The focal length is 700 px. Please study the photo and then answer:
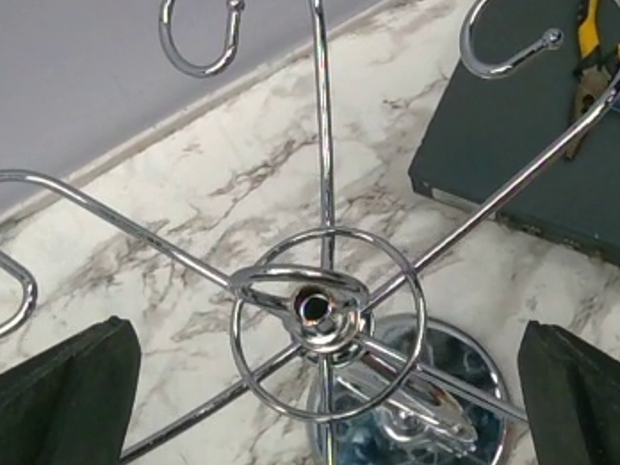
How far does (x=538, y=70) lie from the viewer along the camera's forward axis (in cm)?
51.5

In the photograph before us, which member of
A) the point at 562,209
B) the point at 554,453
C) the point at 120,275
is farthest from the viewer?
the point at 120,275

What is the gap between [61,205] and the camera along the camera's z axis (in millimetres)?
618

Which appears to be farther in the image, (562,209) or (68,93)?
(68,93)

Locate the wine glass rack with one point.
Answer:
[314, 316]

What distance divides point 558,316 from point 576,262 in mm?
43

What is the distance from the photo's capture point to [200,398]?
533 mm

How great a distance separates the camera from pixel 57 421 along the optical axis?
4.43 inches

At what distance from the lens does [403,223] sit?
0.545 metres

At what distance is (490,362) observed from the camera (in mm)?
478

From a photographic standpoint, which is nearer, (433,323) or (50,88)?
(433,323)

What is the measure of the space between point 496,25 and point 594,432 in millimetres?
483

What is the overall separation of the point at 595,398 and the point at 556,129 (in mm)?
429

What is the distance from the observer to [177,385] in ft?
1.773

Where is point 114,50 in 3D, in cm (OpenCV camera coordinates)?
(-14.8, -13.8, 54.5)

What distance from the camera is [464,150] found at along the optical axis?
507 millimetres

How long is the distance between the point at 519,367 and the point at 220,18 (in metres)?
0.472

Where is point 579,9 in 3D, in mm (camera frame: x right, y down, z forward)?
(205, -169, 520)
